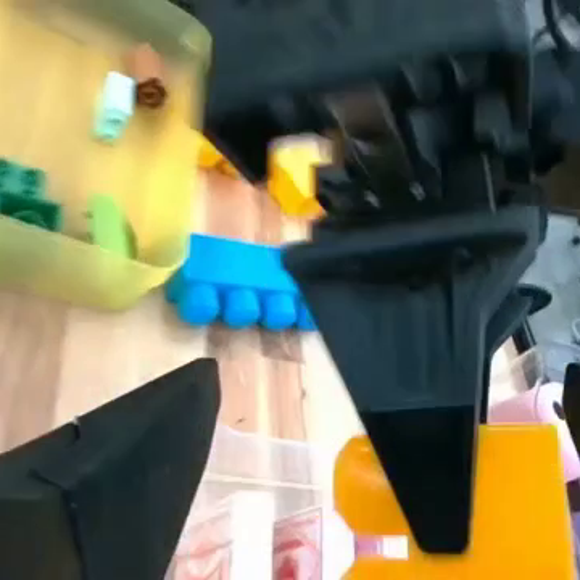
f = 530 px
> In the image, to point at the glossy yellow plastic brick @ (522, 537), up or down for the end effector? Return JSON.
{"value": "down"}
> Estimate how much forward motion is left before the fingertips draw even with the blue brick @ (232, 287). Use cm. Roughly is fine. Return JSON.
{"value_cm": 24}
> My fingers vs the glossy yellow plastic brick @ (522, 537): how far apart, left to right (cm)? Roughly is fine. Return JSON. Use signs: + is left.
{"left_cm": -3}
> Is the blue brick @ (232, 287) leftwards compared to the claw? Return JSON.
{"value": true}
